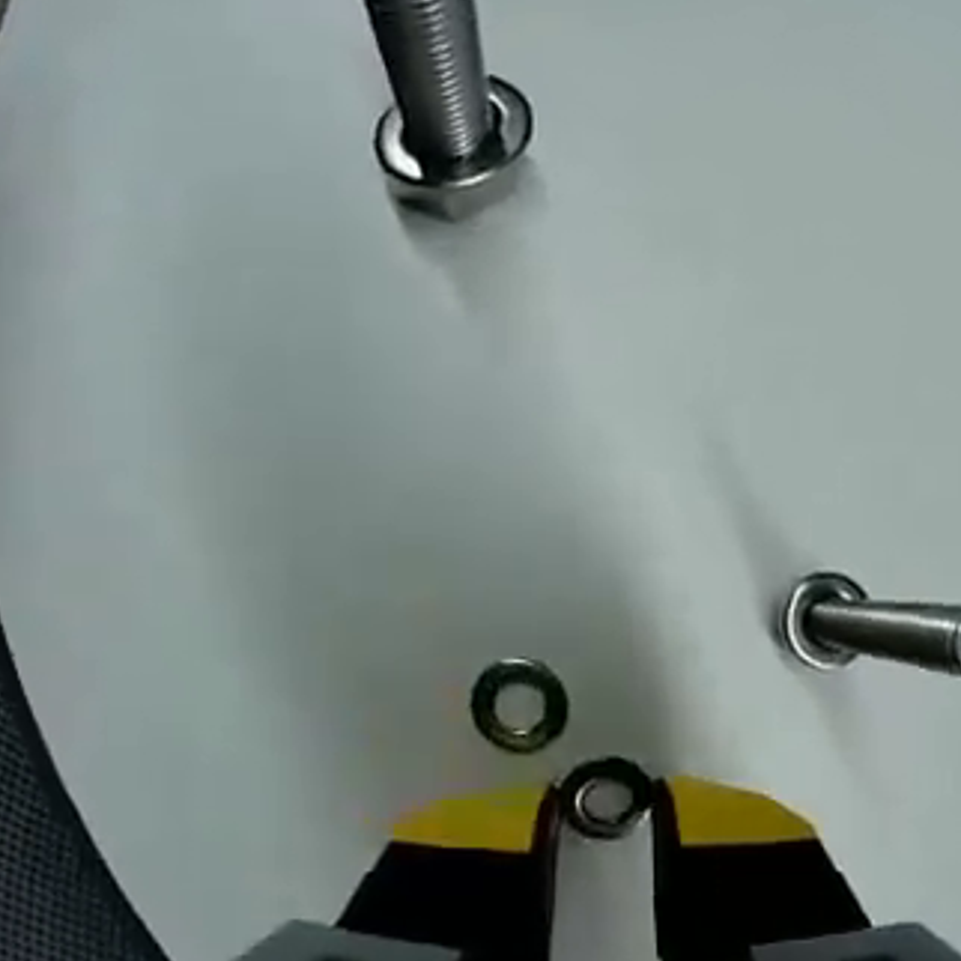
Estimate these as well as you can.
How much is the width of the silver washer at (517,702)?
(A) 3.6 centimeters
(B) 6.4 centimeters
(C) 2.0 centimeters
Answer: (C) 2.0 centimeters
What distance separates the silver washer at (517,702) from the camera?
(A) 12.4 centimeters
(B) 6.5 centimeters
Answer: (A) 12.4 centimeters
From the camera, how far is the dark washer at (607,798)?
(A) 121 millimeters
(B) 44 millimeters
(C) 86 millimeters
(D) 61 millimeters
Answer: (A) 121 millimeters
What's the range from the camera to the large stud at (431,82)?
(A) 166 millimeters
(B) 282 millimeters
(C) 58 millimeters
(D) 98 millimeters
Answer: (D) 98 millimeters
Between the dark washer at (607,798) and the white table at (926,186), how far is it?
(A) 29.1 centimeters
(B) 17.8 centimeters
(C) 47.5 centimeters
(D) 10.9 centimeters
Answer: (B) 17.8 centimeters
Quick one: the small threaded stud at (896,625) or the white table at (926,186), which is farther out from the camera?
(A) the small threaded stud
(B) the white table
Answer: (B) the white table
